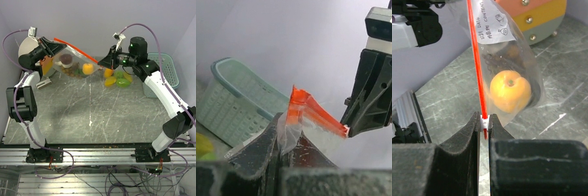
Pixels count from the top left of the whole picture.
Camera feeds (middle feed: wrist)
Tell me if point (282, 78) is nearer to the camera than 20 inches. No.
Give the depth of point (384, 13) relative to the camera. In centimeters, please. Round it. Roughly 33 centimeters.
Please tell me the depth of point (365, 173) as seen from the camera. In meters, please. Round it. Roughly 0.03 meters.
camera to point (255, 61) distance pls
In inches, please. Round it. Roughly 37 inches.
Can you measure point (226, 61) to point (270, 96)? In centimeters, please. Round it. Roughly 19 centimeters.
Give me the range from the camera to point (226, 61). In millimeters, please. Roughly 761 millimeters.
